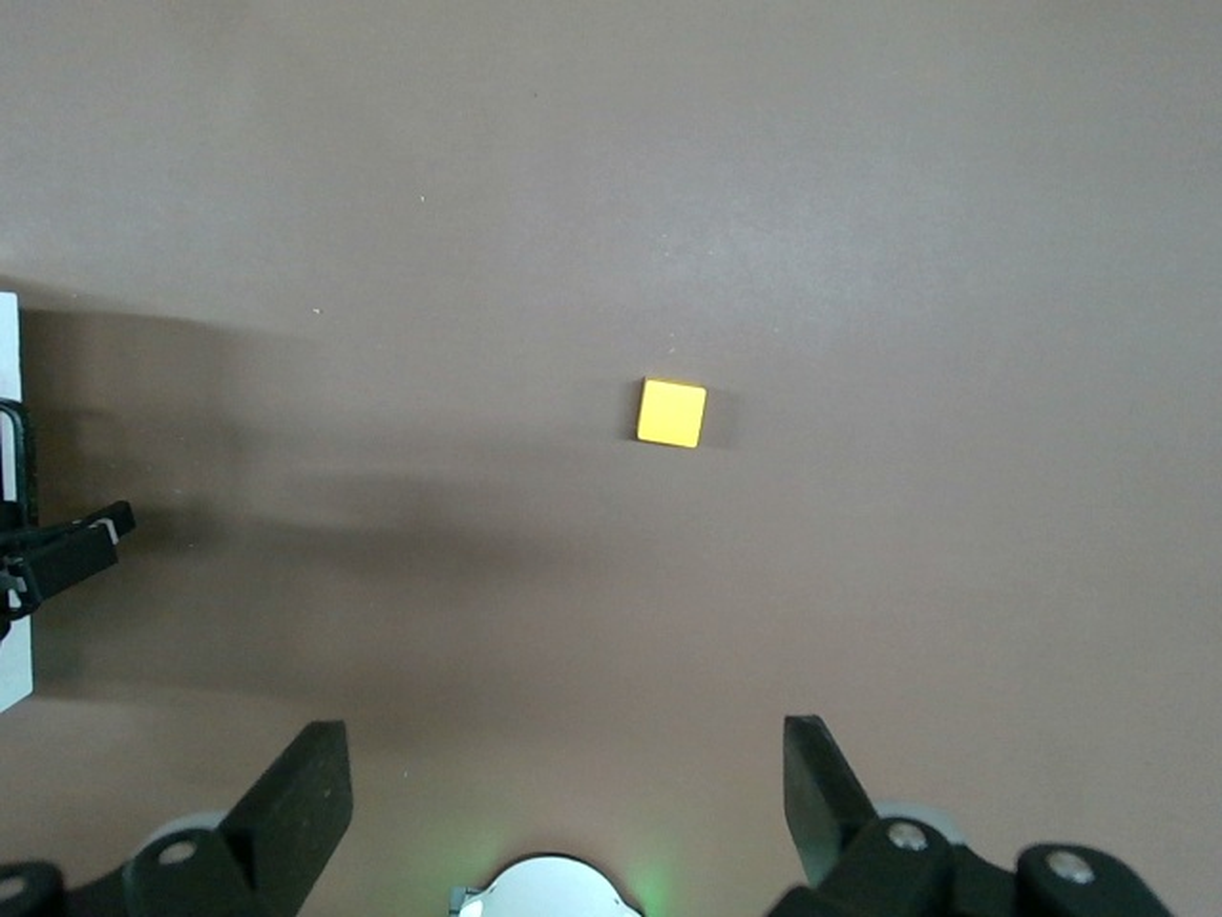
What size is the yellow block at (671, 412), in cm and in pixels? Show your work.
Actual span ≈ 5.2 cm
Opposite edges: (667, 444), (676, 382)
Span in pixels = √((676 - 667)² + (444 - 382)²) = 63 px
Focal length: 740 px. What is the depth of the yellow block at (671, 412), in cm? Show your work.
Depth = focal length · actual span / span in pixels = 740 · 5.2 / 63 = 61.1 cm
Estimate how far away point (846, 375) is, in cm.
65.0
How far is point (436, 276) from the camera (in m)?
0.646
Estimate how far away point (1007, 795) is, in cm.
71.7
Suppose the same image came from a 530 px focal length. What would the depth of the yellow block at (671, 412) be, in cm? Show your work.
Depth = focal length · actual span / span in pixels = 530 · 5.2 / 63 = 43.7 cm
